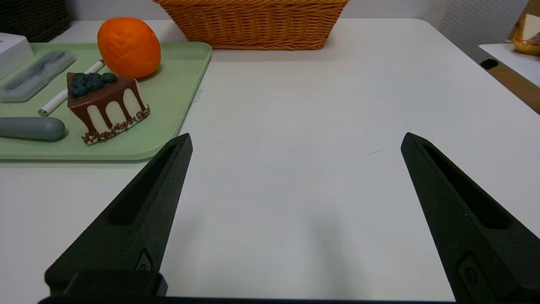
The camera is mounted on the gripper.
Is the cake slice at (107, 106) more than 20 centimetres wide from edge to edge?

No

Keeping the camera still, which direction would the cake slice have to move to be centred left-to-right in the image? Answer left or right.

Right

The orange at (128, 43) stays where it is. Does the cake slice need to move up or down in the image to get there?

Up

Tell me which way the orange at (128, 43) should move sideways to be centred in the frame.

Right

